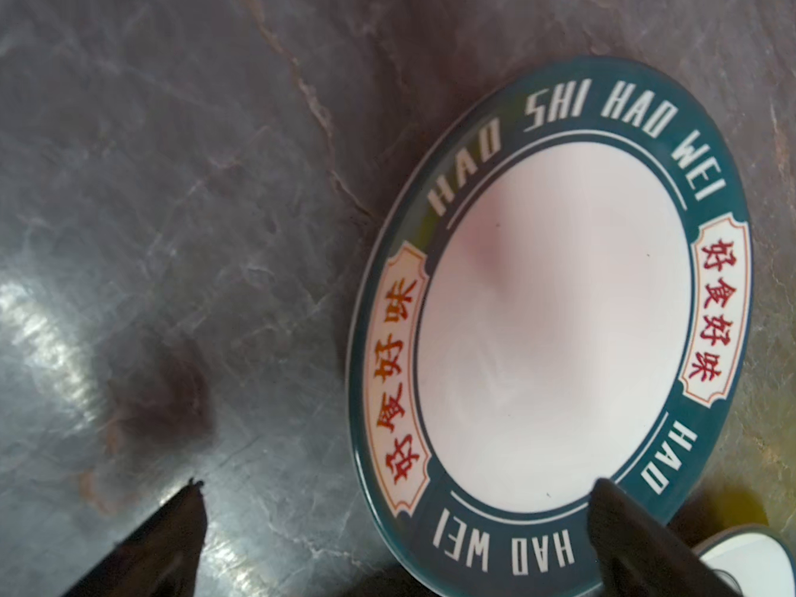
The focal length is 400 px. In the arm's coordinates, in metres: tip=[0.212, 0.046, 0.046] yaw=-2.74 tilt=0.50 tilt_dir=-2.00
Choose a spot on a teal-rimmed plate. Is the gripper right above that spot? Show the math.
Teal-rimmed plate: at (549, 331)
Going straight down, the gripper lands at: (367, 461)
Offset right in the image ≈ 0.080 m
Offset up in the image ≈ 0.022 m
Image right, in the arm's axes = (cos(yaw), sin(yaw)) = (cos(-2.74), sin(-2.74)) = (-0.920, -0.391)
Image up, in the arm's axes = (-sin(yaw), cos(yaw)) = (0.391, -0.920)
Move = offset right * image right + offset up * image up = 0.080 * (-0.920, -0.391) + 0.022 * (0.391, -0.920) = (-0.065, -0.052) m
Target = tip + move = (0.212, 0.046) + (-0.065, -0.052) = (0.147, -0.006) m
Distance to move = sqrt((-0.065)^2 + (-0.052)^2) = 0.083 m
Lined up (within 0.02 m)? 0.083 >= 0.02, so no
